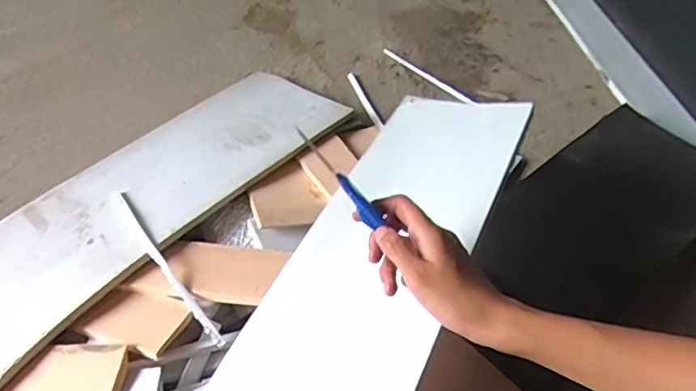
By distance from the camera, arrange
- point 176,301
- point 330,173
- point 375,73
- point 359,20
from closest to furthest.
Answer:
point 176,301, point 330,173, point 375,73, point 359,20

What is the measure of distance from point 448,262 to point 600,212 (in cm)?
50.0

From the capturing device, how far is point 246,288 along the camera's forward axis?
621mm

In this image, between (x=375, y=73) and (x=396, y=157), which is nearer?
(x=396, y=157)

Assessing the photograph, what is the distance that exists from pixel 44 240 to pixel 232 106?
0.34 metres

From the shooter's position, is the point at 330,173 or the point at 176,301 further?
the point at 330,173

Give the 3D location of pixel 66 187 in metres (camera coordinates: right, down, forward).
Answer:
(-0.375, -0.011, 0.742)

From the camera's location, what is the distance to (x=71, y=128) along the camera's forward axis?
0.89 m

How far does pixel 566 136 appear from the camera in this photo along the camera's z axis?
3.042 ft

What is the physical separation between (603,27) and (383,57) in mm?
438

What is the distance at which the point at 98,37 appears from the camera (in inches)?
41.66

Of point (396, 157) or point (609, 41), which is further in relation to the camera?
point (609, 41)

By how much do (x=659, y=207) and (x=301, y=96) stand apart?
1.809 feet

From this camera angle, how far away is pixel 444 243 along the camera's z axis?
38.7 cm

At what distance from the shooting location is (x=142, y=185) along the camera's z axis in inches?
28.94

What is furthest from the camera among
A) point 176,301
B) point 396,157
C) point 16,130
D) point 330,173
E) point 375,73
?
point 375,73

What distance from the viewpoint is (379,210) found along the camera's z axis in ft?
1.41

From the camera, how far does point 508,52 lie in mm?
1040

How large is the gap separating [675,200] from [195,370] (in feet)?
2.21

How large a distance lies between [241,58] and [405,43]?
31.3 cm

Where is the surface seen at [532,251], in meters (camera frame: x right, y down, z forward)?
(0.268, 0.082, 0.809)

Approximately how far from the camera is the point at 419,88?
98.1cm

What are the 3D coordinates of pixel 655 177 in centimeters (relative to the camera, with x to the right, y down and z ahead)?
(43.9, -2.6, 79.3)
